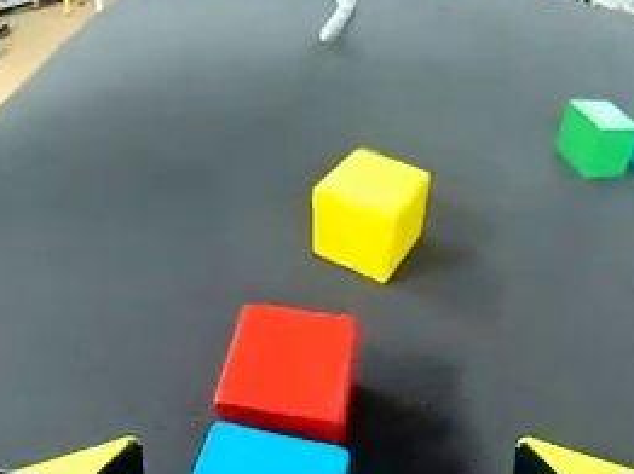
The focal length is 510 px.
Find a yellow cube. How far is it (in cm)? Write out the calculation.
Position in the image: (371, 199)
Endpoints: (346, 263), (389, 158)
Size in the image = √((389 − 346)² + (263 − 158)²) = 113 px
True size ≈ 3.9 cm
Distance = focal length × true size ÷ size in the image = 510 × 3.9 ÷ 113 = 17.6 cm
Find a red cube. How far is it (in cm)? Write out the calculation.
Position in the image: (291, 363)
Endpoints: (228, 360), (352, 381)
Size in the image = √((352 − 228)² + (381 − 360)²) = 126 px
True size ≈ 2.9 cm
Distance = focal length × true size ÷ size in the image = 510 × 2.9 ÷ 126 = 11.7 cm
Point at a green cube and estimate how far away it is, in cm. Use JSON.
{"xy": [598, 139], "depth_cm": 22.0}
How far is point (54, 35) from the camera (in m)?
2.67
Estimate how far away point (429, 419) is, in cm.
13.9
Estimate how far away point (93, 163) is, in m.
0.23
